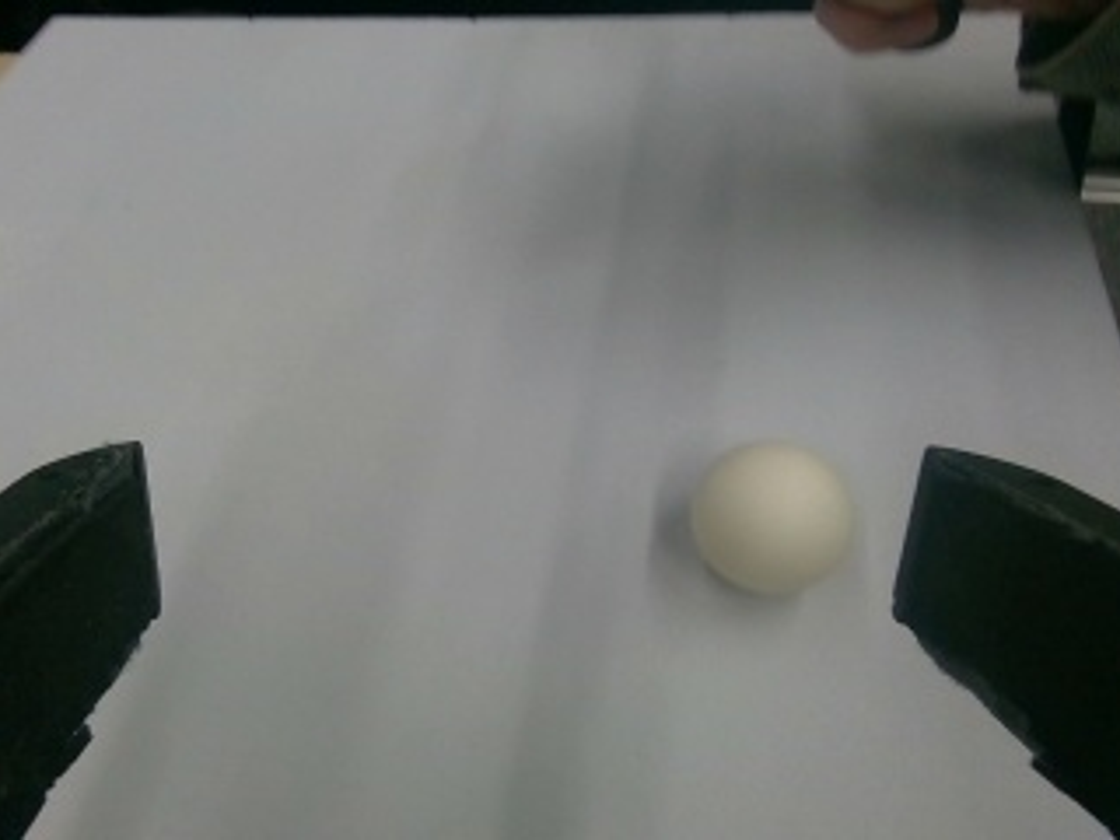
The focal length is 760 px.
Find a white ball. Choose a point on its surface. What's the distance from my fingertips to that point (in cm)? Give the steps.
Where the fingertips would meet: pixel (527, 463), depth ~ 11.2 cm
White ball: pixel (771, 505), depth ~ 18.9 cm
Ahead = object depth - fingertip depth = 18.9 - 11.2 = 7.7 cm
Right of the fingertips ~ 6.9 cm
Down from the fingertips ~ 1.5 cm
Total distance = sqrt(ahead**2 + right**2 + down**2) = sqrt(7.7**2 + 6.9**2 + 1.5**2) = 10.4 cm
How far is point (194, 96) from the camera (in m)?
0.374
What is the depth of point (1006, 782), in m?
0.177
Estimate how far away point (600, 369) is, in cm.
25.6
